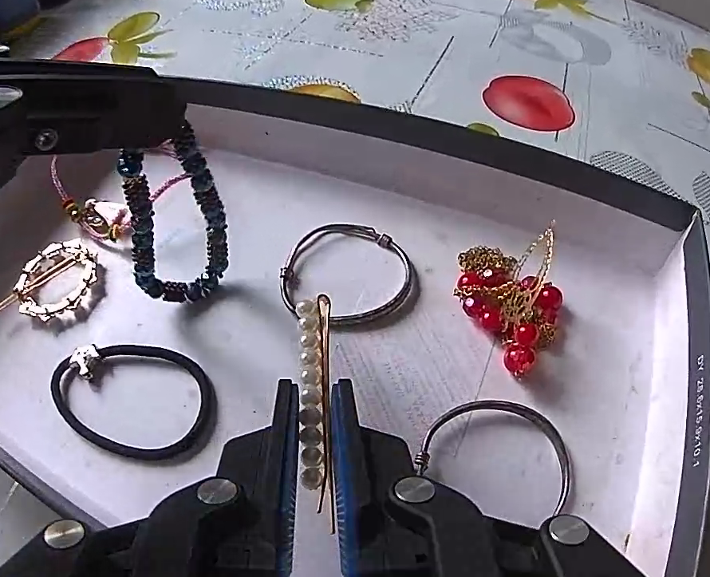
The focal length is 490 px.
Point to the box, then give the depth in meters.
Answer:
[700, 362], 0.126 meters

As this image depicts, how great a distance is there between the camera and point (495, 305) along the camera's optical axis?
0.165m

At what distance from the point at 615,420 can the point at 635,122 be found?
193 mm

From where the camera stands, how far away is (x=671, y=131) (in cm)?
24.6

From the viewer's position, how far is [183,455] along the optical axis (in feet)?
0.462

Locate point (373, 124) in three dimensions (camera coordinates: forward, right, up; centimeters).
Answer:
(18.2, 0.8, 6.3)

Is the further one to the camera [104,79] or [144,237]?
[144,237]

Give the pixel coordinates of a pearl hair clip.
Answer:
(314, 370)

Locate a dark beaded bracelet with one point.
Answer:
(177, 219)

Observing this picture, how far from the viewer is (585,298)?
0.571ft

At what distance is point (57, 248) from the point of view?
186 millimetres

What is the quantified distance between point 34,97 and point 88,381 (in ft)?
0.350

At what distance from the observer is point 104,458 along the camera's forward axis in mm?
139

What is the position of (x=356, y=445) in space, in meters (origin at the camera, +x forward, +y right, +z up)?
(0.093, 0.001, -0.031)

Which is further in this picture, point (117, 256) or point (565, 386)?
point (117, 256)

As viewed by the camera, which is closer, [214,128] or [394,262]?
[394,262]

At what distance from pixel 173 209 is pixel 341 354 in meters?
0.101

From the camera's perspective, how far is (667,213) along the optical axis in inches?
6.15

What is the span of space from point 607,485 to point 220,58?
309 mm

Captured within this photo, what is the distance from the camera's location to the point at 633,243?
17.0 cm
